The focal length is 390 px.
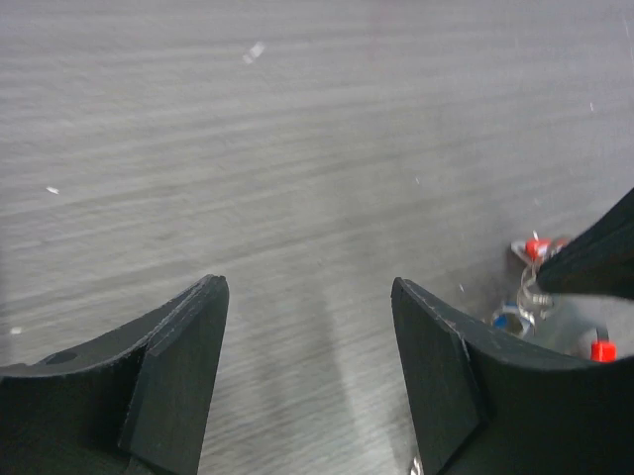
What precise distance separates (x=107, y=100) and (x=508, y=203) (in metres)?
0.275

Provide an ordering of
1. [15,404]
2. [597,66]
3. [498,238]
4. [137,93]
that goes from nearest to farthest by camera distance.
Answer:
[15,404]
[137,93]
[498,238]
[597,66]

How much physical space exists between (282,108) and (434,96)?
0.126 metres

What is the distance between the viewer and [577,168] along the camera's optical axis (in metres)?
0.316

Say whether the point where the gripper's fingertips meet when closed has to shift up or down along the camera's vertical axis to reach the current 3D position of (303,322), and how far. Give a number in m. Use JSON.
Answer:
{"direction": "down", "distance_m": 0.026}

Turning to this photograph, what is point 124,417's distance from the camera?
0.230 ft

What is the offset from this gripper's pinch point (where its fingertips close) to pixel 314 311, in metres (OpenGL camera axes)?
(0.002, -0.021, -0.064)

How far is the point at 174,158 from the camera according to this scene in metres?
0.227

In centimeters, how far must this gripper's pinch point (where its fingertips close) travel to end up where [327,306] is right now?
7.0

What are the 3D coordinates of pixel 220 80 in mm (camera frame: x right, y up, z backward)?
(-65, 106, -257)

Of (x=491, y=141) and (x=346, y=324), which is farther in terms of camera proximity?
(x=491, y=141)

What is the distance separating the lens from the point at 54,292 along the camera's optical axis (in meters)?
0.183

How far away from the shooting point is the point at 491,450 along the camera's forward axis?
0.238 ft

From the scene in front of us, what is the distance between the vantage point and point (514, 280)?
25.6 centimetres

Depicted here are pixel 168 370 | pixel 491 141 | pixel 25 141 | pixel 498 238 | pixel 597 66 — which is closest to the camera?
pixel 168 370

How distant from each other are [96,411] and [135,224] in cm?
16.1

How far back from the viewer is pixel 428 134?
288 millimetres

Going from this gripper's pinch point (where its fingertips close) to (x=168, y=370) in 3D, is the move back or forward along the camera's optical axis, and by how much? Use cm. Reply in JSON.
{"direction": "back", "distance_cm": 5.8}

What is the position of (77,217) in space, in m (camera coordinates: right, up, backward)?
(-0.124, 0.012, -0.199)

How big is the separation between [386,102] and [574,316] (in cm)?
19.7

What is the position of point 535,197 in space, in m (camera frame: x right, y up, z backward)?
(0.164, 0.032, -0.291)

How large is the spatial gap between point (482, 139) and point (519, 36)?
0.151 m

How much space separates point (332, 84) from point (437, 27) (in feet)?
0.444

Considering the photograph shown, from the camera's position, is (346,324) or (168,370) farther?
(346,324)

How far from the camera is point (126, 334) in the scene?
91mm

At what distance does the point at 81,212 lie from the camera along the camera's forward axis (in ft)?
0.660

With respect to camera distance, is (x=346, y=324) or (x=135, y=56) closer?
(x=346, y=324)
